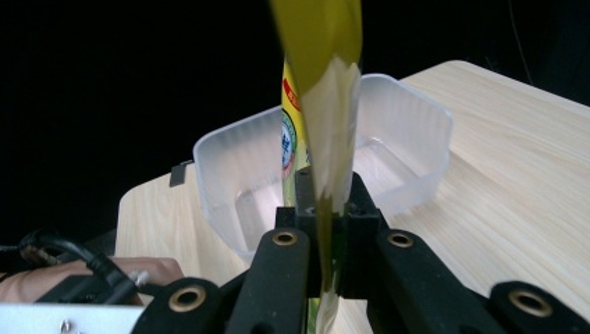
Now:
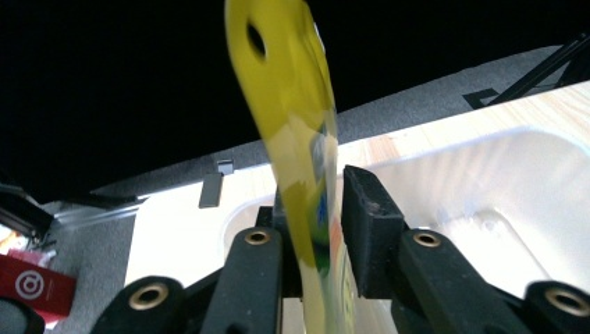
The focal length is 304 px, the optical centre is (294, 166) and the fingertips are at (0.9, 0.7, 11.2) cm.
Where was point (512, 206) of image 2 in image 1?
[386, 135]
